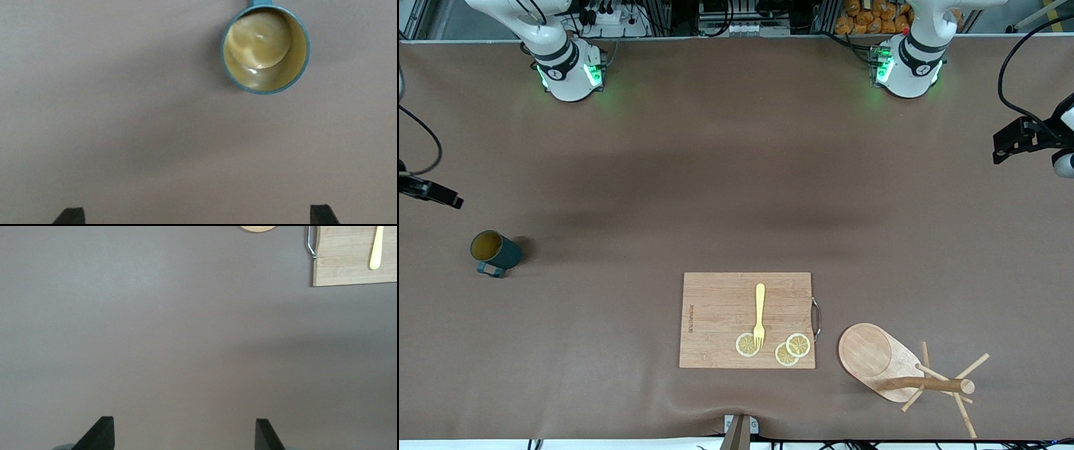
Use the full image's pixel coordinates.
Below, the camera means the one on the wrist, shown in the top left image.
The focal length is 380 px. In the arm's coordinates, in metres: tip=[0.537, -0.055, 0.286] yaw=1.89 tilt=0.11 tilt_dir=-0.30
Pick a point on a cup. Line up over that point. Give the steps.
Cup: pixel (265, 51)
Going straight down, the gripper lands at: (228, 73)
Gap right in the picture ≈ 0.043 m
Gap up in the picture ≈ 0.026 m
Picture right, in the arm's axes = (cos(yaw), sin(yaw)) = (cos(1.89), sin(1.89)) = (-0.314, 0.949)
Picture up, in the arm's axes = (-sin(yaw), cos(yaw)) = (-0.949, -0.314)
Move = gap right × picture right + gap up × picture up = 0.043 × (-0.314, 0.949) + 0.026 × (-0.949, -0.314) = (-0.038, 0.033) m
Goal = tip + move = (0.537, -0.055) + (-0.038, 0.033) = (0.499, -0.022) m
Length of the move = √((-0.038)² + 0.033²) = 0.050 m
Lined up before moving (within 0.02 m)? 0.050 ≥ 0.02, so no
